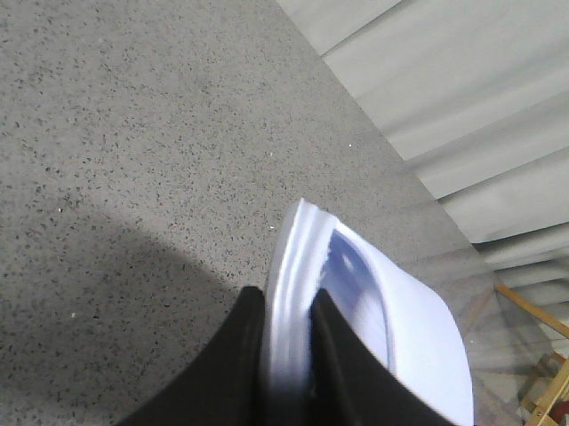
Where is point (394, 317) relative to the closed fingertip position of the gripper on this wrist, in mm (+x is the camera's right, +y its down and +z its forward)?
(35, 5, 21)

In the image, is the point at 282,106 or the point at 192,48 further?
the point at 282,106

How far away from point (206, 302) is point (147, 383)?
6.8 cm

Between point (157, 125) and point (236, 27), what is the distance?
187 millimetres

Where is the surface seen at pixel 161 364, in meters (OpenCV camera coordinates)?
(-0.075, 0.102, 0.266)

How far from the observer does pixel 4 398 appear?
0.650 feet

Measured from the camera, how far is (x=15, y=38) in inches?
10.16

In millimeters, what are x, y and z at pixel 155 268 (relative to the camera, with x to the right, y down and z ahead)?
(-84, 48, 285)

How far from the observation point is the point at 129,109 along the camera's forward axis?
1.013ft

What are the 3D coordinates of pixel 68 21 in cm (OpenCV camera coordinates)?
(-14.3, -11.5, 29.3)

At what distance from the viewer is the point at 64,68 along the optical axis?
0.278 meters

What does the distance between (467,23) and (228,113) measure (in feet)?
1.157

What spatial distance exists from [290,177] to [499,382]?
60.9cm

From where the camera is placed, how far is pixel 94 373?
0.767 ft

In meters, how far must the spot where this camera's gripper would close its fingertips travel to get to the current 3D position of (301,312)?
0.019

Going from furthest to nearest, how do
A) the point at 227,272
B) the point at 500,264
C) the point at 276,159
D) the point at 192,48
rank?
the point at 500,264 > the point at 276,159 > the point at 192,48 > the point at 227,272

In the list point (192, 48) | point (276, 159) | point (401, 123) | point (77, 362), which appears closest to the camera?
point (77, 362)

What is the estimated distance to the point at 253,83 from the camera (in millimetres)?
450

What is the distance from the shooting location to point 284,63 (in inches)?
20.42

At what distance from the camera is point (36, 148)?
0.812 ft

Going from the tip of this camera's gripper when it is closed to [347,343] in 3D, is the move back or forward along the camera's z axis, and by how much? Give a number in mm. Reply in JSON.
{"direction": "back", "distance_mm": 31}

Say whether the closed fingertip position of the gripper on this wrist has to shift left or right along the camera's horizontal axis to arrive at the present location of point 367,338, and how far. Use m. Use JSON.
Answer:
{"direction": "right", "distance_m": 0.029}

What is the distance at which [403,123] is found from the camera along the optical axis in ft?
2.322

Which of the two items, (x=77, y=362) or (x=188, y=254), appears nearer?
(x=77, y=362)

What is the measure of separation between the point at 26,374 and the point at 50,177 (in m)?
0.103

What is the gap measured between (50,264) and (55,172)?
5.3 centimetres

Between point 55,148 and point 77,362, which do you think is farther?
point 55,148
